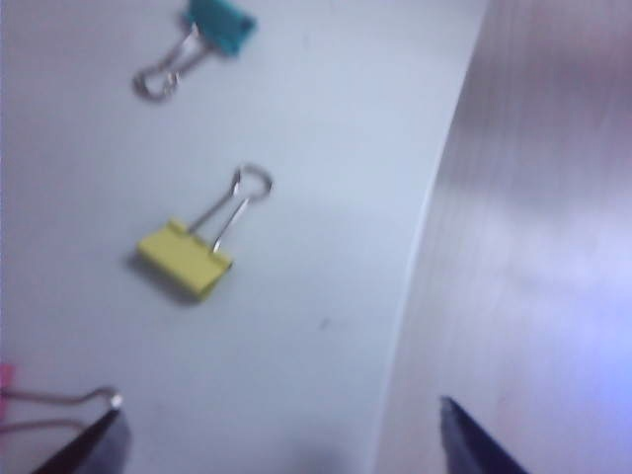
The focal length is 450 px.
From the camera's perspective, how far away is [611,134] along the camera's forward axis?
233mm

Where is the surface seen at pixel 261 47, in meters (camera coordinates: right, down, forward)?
(-0.023, -0.071, 0.167)

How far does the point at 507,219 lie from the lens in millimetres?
216

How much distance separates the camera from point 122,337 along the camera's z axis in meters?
0.135

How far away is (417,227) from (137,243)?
0.091 m

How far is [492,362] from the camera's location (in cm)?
19.7

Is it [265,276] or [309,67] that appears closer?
[265,276]

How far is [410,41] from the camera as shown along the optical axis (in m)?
0.172

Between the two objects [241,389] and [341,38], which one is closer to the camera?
[241,389]

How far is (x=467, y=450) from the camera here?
0.080 metres

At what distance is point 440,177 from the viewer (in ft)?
0.718

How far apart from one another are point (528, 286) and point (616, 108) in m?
0.114

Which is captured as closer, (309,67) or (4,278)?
(4,278)

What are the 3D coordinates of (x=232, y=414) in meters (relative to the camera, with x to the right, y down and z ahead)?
(-0.027, 0.051, 0.131)

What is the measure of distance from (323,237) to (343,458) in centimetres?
6.6

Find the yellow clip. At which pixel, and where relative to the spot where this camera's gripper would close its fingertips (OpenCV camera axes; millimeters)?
(185,259), offset (-34, -31, 44)

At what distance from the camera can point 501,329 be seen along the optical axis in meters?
0.201

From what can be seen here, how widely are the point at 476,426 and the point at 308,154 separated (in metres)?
0.102
